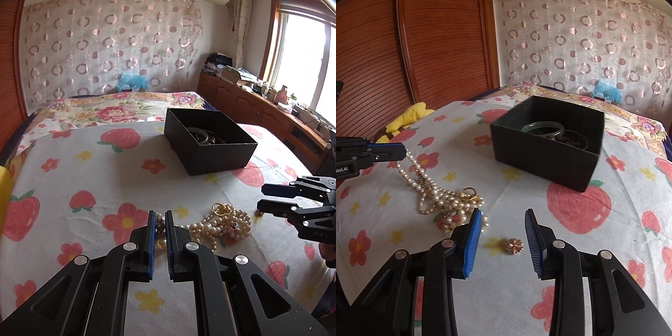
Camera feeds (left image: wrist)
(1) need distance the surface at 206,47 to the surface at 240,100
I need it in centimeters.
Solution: The real-world distance between the surface at 206,47 and the surface at 240,100 is approximately 102.5 centimeters.
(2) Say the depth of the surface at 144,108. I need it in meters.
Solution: In camera coordinates, the surface at 144,108 has a depth of 1.109 meters.
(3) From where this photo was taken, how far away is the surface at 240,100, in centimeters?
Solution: The z-distance from the camera to the surface at 240,100 is 151.6 centimeters.
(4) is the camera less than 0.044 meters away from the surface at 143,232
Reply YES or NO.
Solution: NO
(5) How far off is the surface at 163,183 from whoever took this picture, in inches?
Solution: The surface at 163,183 lies at roughly 8.7 inches from the camera.
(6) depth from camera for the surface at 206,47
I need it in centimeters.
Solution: The surface at 206,47 is at a depth of 173.5 centimeters.
